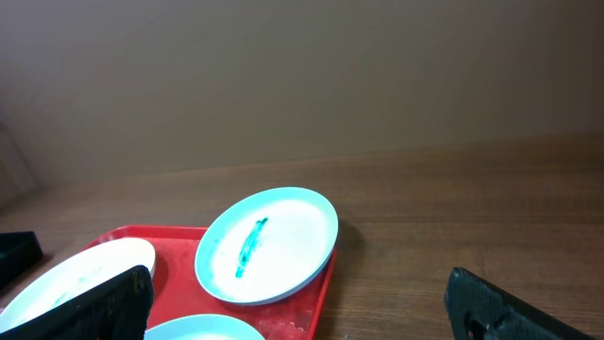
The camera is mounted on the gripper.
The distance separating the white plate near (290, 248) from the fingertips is 28.7 cm.
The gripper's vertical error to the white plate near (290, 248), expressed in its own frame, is 17.3 cm down.
